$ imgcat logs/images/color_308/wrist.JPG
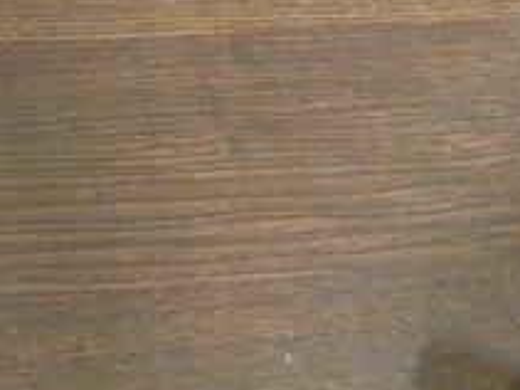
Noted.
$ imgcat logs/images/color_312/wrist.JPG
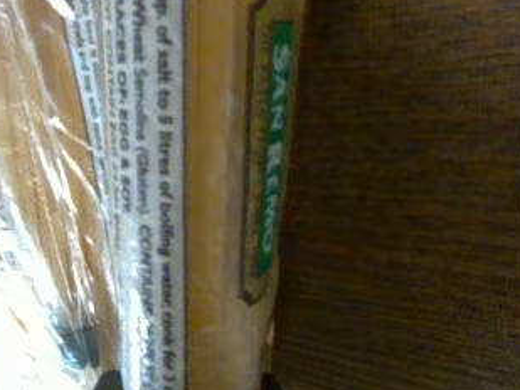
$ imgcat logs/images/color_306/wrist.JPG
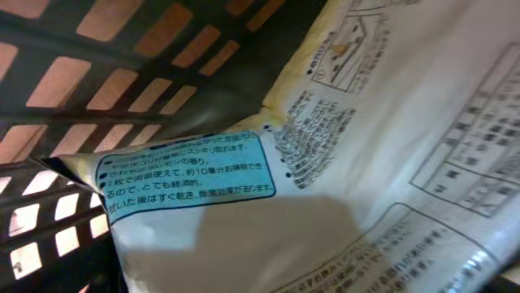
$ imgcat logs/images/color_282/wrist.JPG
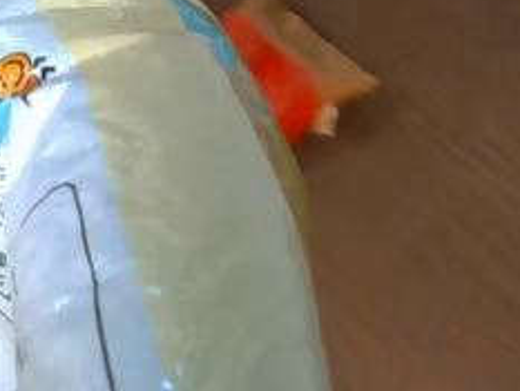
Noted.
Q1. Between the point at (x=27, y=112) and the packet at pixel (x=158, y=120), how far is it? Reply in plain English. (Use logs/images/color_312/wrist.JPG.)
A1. I get 6.9 cm.

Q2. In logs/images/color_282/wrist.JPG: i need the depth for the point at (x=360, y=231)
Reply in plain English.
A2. Its depth is about 40.9 cm.

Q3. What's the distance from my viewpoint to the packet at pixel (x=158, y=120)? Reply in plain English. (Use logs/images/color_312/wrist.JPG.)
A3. Approximately 5.6 cm.

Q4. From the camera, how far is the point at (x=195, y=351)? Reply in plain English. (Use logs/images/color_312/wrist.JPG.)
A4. Somewhere near 6.5 cm.

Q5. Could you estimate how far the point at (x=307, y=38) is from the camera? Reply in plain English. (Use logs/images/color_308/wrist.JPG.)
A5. I'd estimate 35.0 cm.

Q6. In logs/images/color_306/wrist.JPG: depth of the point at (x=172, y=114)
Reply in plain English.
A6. It's roughly 17.8 cm from the lens.

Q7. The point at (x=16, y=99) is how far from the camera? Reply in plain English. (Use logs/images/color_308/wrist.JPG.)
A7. It's roughly 33.2 cm from the lens.

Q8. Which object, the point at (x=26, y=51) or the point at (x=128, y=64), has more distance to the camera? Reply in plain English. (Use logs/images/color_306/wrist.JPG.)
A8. The point at (x=128, y=64), by depth.

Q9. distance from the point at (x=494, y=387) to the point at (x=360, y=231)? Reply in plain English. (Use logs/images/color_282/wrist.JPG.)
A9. Somewhere around 9.5 cm.

